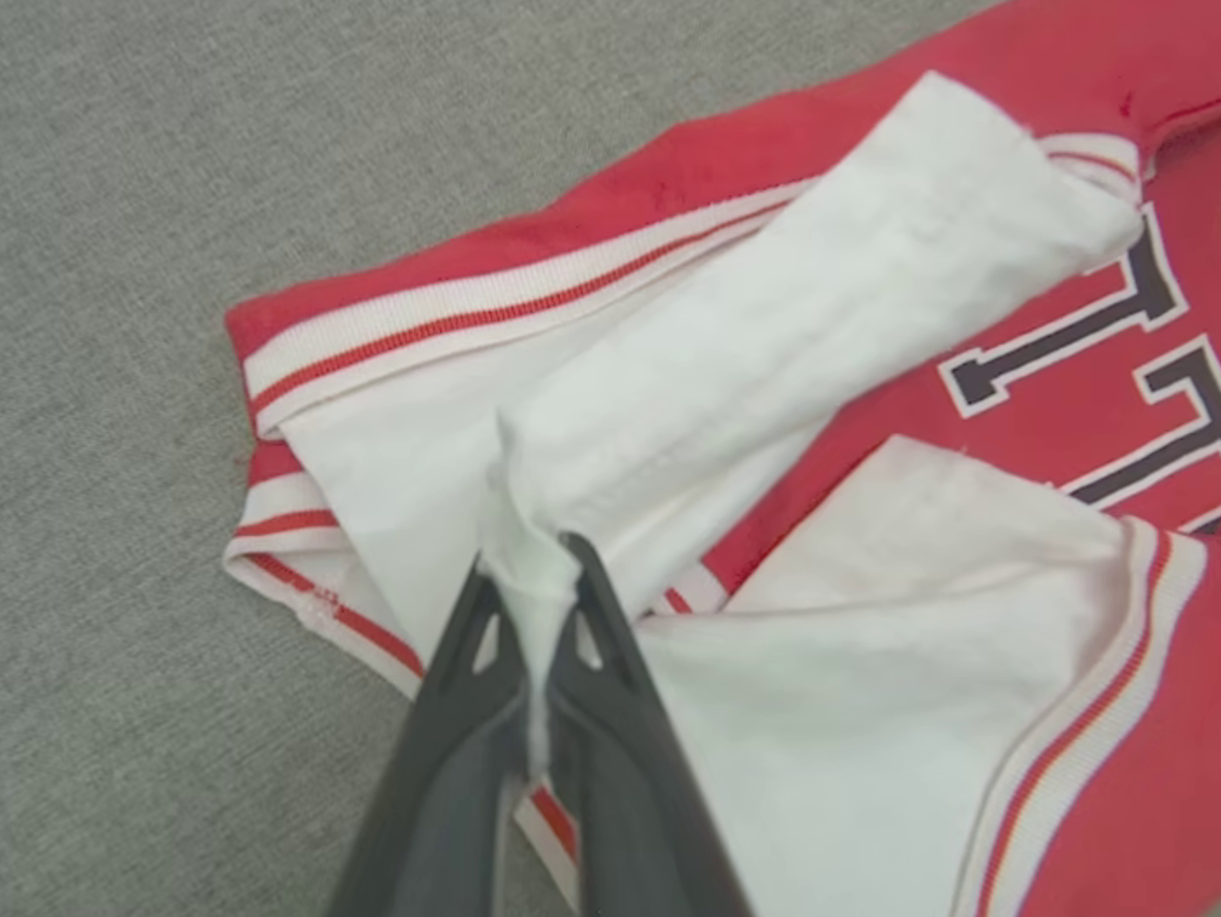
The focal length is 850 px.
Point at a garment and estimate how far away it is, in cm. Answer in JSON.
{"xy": [1042, 376], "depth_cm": 18.3}
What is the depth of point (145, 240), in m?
0.186
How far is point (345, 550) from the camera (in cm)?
16.7
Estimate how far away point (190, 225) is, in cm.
18.7
